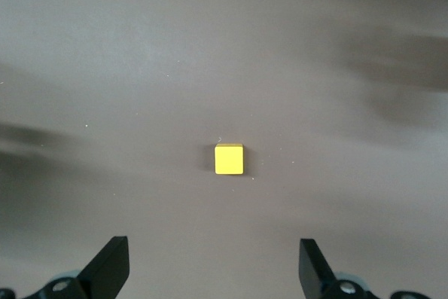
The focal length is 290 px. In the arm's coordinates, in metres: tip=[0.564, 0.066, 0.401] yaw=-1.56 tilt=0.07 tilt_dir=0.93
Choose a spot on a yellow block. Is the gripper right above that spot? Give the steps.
Yellow block: at (228, 154)
Where the gripper would land: (239, 158)
Error right in the image ≈ -0.019 m
Error up in the image ≈ 0.009 m
Image right, in the arm's axes = (cos(yaw), sin(yaw)) = (cos(-1.56), sin(-1.56)) = (0.011, -1.000)
Image up, in the arm's axes = (-sin(yaw), cos(yaw)) = (1.000, 0.011)
Move = error right × image right + error up × image up = -0.019 × (0.011, -1.000) + 0.009 × (1.000, 0.011) = (0.009, 0.019) m
Goal = tip + move = (0.564, 0.066) + (0.009, 0.019) = (0.573, 0.085) m
Length of the move = √(0.009² + 0.019²) = 0.021 m
Lined up (within 0.02 m)? 0.021 ≥ 0.02, so no
